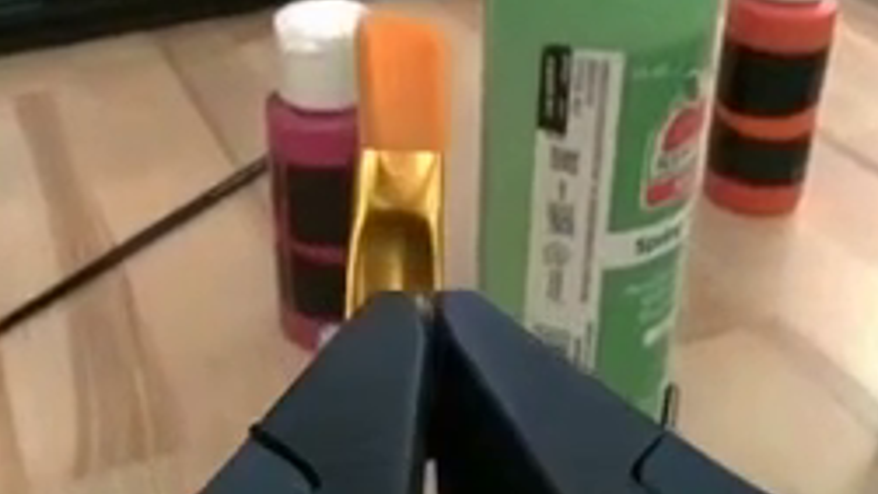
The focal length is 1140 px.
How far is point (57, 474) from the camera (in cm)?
29.2
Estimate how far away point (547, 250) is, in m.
0.253
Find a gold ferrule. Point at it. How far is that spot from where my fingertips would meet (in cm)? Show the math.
Where the fingertips would meet: at (450, 345), depth ≈ 10.9 cm
Gold ferrule: at (397, 264), depth ≈ 13.0 cm
Ahead = object depth - fingertip depth = 13.0 - 10.9 = 2.1 cm
Right of the fingertips ≈ -0.4 cm
Down from the fingertips ≈ -0.6 cm
Distance = √(ahead² + right² + down²) = √(2.1² + (-0.4)² + (-0.6)²) = 2.2 cm
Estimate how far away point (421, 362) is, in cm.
8.9
